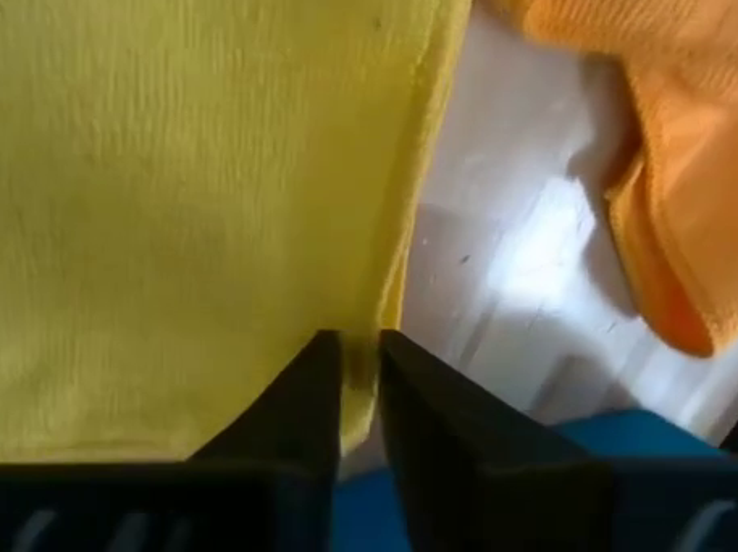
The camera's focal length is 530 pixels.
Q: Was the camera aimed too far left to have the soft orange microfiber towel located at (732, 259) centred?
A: Yes.
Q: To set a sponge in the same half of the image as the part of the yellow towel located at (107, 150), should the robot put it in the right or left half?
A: Left.
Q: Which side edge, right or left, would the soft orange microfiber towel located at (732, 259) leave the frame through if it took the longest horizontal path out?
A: Left.
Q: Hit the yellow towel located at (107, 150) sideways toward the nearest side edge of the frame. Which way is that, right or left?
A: Left.
